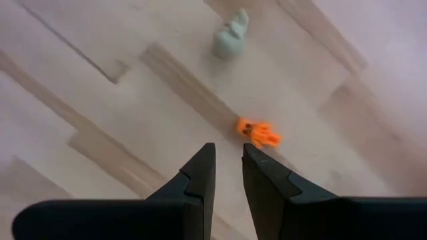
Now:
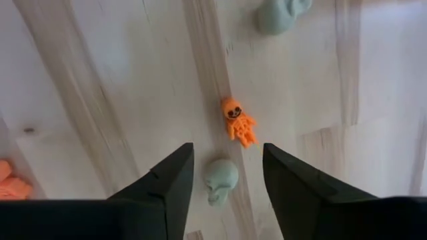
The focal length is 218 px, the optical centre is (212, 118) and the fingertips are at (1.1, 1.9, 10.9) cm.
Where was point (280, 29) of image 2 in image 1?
[237, 52]
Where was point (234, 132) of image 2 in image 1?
[258, 142]
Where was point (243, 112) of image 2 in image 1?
[254, 123]
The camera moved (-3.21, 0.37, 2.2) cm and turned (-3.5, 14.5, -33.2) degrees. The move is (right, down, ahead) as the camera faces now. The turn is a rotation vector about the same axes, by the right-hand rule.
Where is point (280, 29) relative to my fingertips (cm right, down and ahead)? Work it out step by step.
In image 1: (237, 52)
Lens distortion: small
Without the rotation = (237, 52) rotated by (3.5, -14.5, 33.2) degrees = (221, 48)
Shift in x = 221 − 280 = -59 px
Pixels from centre = 221 − 212 = 9 px
Depth = (focal length × move right − pixels from centre × move ahead) / shift = (218 × (-3.21) − 9 × 2.2) / (-59) = (-699.78 − 19.8) / (-59) = -719.58 / (-59) = 12.2 cm
Right of the camera = (x − centre x) × depth / focal length = (280 − 212) × 12.2 / 218 = 3.8 cm
Down from the camera = (y − centre y) × depth / focal length = (29 − 118) × 12.2 / 218 = -5.0 cm
From the fingertips = (right, down, depth) − fingertips = (3.8, -5.0, 12.2) − (1.1, 1.9, 10.9) = (2.7, -6.9, 1.3) cm
Between the fingers? no
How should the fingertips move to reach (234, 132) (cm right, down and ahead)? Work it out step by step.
In image 1: (258, 142)
Lens distortion: small
Without the rotation = (258, 142) rotated by (3.5, -14.5, 33.2) degrees = (189, 134)
Shift in x = 189 − 234 = -45 px
Pixels from centre = 189 − 212 = -23 px
Depth = (focal length × move right − pixels from centre × move ahead) / shift = (218 × (-3.21) − (-23) × 2.2) / (-45) = (-699.78 − (-50.6)) / (-45) = -649.18 / (-45) = 14.4 cm
Right of the camera = (x − centre x) × depth / focal length = (234 − 212) × 14.4 / 218 = 1.5 cm
Down from the camera = (y − centre y) × depth / focal length = (132 − 118) × 14.4 / 218 = 0.9 cm
From the fingertips = (right, down, depth) − fingertips = (1.5, 0.9, 14.4) − (1.1, 1.9, 10.9) = (0.4, -1.0, 3.5) cm
Between the fingers? no
